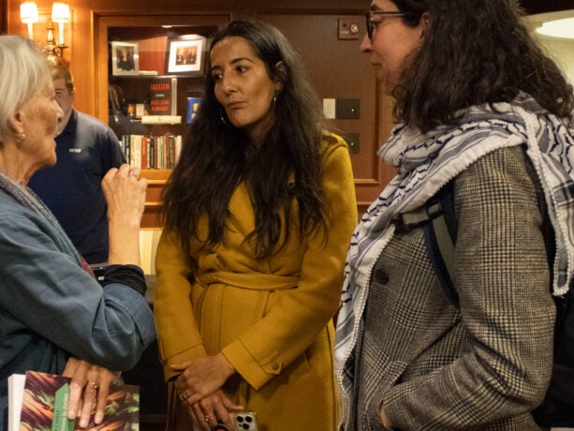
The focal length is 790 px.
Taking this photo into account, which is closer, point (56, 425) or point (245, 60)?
point (56, 425)

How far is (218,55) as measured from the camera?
1973 millimetres

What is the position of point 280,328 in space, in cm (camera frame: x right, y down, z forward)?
(-2, 26, 181)

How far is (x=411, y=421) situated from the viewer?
1.12 meters

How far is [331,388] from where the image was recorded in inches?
75.8

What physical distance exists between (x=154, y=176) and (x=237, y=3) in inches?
49.1

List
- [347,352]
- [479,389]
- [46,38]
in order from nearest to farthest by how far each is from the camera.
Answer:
1. [479,389]
2. [347,352]
3. [46,38]

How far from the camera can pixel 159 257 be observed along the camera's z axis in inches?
78.5

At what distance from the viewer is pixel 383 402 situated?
3.87ft

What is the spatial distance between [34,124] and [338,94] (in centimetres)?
403

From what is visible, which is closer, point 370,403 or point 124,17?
point 370,403

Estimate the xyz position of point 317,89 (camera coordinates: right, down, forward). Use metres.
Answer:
(0.20, -0.83, 5.25)

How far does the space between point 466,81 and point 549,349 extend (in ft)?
1.29

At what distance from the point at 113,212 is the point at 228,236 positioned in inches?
17.6

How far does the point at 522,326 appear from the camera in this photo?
1.04 meters

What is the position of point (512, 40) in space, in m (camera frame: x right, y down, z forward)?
(0.33, -0.26, 1.19)

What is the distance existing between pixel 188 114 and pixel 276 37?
3.47 m

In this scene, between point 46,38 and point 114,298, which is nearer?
point 114,298

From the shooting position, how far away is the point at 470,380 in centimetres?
107

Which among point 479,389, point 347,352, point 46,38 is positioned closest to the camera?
point 479,389

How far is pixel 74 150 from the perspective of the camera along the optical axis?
3.32 metres

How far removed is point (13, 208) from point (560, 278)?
842mm

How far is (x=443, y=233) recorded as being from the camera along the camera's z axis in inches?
44.3
